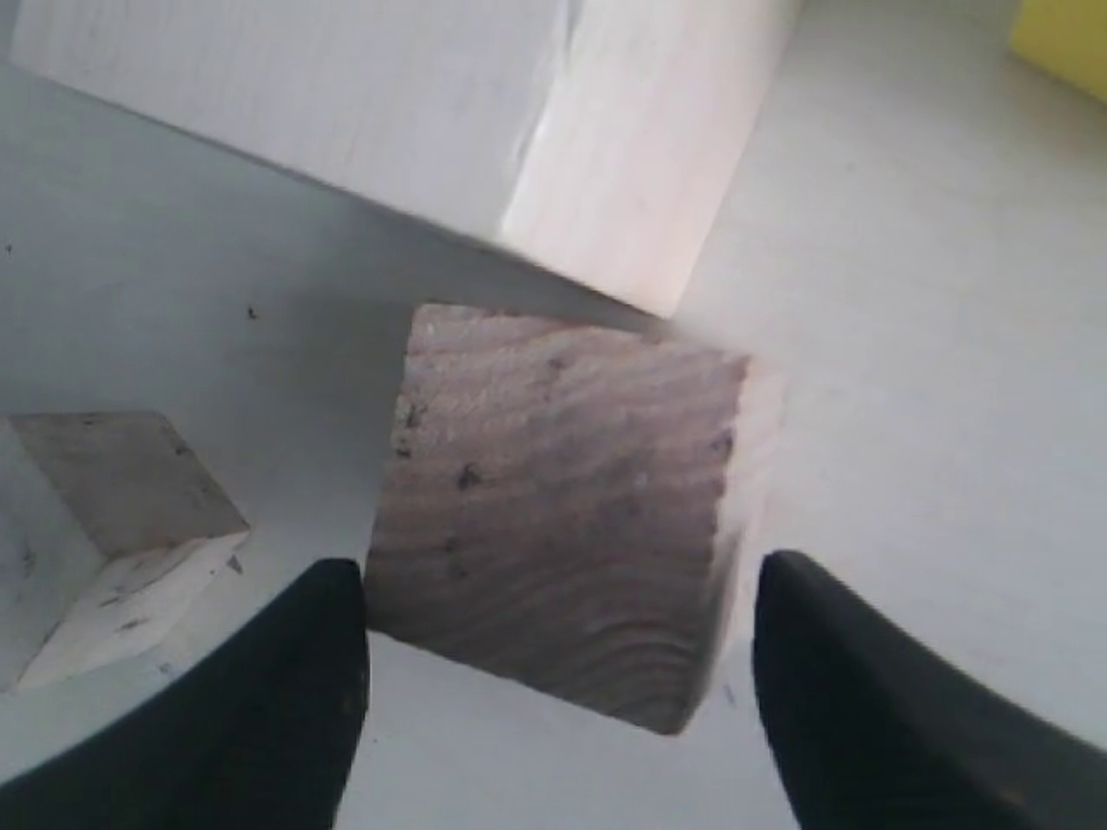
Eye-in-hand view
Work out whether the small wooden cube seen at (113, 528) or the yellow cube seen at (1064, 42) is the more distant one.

the small wooden cube

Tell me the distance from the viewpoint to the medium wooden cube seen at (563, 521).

approx. 11.3 centimetres

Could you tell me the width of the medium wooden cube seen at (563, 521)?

approx. 5.0 centimetres

